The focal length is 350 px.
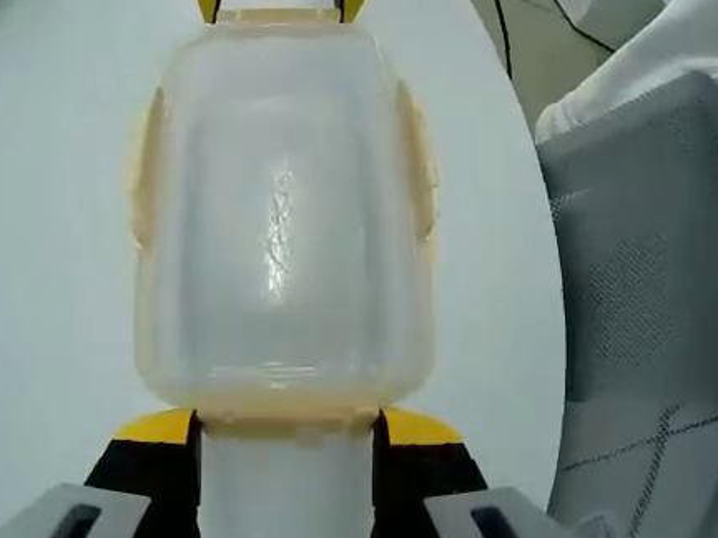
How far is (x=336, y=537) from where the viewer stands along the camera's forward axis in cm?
17.0

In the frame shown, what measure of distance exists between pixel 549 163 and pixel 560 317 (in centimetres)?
11.9

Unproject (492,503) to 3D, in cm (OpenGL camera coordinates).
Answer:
(3.1, -5.0, -5.9)

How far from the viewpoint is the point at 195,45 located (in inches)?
7.85

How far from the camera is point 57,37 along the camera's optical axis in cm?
17.9

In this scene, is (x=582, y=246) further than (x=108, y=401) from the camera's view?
Yes

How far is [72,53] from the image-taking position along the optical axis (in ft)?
0.593

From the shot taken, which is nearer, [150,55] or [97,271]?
[97,271]

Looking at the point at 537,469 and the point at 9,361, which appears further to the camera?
the point at 537,469

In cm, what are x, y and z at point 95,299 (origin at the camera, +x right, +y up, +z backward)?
(-15.2, -2.1, -16.3)

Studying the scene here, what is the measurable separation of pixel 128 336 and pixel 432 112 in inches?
9.71

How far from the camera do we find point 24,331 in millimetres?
146

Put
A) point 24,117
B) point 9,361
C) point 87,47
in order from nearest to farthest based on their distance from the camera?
point 9,361 < point 24,117 < point 87,47

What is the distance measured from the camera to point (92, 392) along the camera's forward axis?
15.3 centimetres

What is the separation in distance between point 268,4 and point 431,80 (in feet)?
0.488

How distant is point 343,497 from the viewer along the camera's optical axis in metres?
0.176

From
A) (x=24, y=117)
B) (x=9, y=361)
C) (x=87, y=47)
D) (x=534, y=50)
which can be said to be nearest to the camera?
(x=9, y=361)

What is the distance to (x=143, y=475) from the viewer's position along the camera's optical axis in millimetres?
60

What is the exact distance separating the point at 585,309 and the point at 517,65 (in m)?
1.643

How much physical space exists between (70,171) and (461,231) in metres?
0.263

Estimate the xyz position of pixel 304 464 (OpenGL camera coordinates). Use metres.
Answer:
(-0.026, -0.110, -0.175)

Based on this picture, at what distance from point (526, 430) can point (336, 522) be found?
0.138 meters

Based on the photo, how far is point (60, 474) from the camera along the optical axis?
5.35 inches
